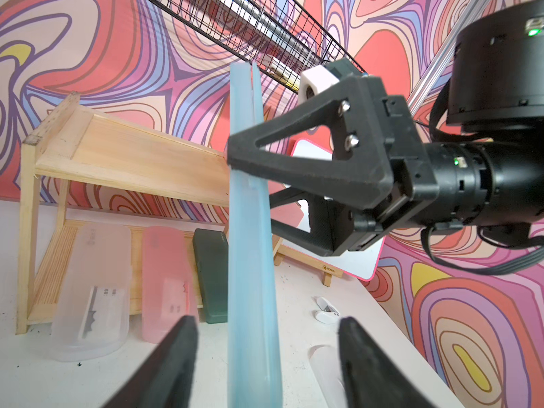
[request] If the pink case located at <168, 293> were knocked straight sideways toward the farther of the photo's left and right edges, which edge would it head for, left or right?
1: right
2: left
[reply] 1
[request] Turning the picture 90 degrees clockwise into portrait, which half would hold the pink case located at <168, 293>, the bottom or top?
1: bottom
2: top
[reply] 2
